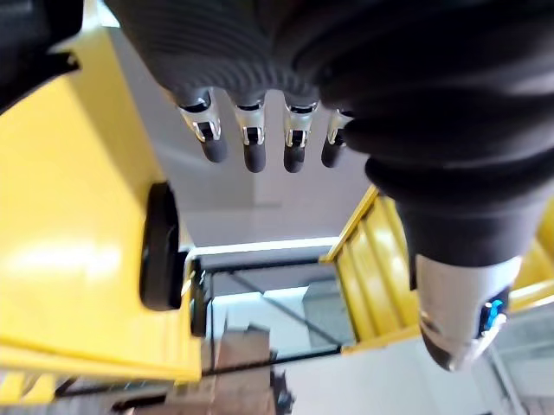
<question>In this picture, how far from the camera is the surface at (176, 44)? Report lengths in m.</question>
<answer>0.075m</answer>
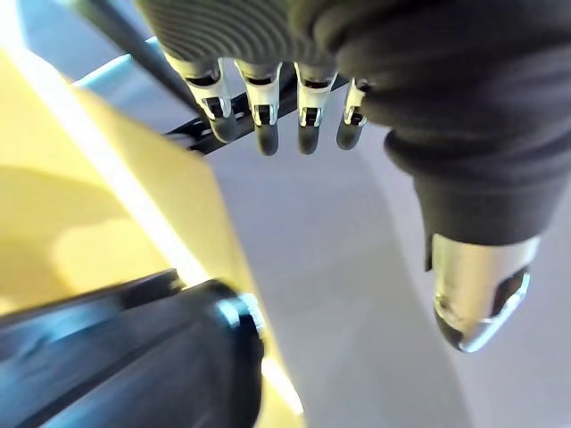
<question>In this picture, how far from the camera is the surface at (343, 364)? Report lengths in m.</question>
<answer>0.572m</answer>
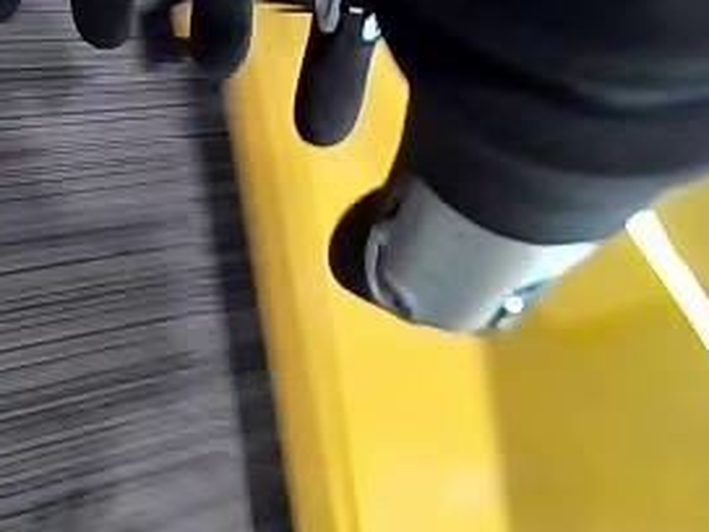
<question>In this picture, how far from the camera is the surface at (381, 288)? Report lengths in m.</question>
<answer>0.132m</answer>
